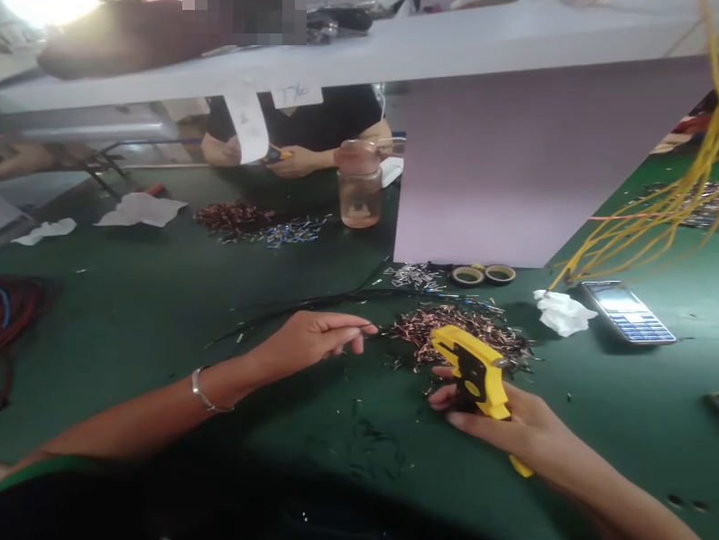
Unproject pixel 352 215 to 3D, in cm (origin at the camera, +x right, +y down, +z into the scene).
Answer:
(-1.6, -13.6, 56.7)

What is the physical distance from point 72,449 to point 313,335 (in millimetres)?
244

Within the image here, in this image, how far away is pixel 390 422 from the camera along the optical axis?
1.033 feet

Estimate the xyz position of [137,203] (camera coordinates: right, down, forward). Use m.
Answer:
(-0.557, -0.218, 0.689)

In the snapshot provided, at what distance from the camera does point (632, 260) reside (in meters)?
0.429

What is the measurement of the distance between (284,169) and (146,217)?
0.366 meters

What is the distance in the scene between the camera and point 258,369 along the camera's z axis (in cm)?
25.0

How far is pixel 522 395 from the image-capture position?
0.824ft

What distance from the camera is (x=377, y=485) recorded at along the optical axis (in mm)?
266

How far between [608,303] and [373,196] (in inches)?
16.49

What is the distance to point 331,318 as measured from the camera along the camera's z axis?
28.8 centimetres

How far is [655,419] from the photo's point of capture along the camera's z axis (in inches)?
12.34

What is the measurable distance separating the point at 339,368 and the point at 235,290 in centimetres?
26.2

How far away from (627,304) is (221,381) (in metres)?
0.525

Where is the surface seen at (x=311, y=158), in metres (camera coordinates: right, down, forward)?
(-0.120, -0.353, 0.720)

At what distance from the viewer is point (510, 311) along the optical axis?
1.407ft

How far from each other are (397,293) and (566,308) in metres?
0.227

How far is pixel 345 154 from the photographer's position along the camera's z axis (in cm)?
47.4
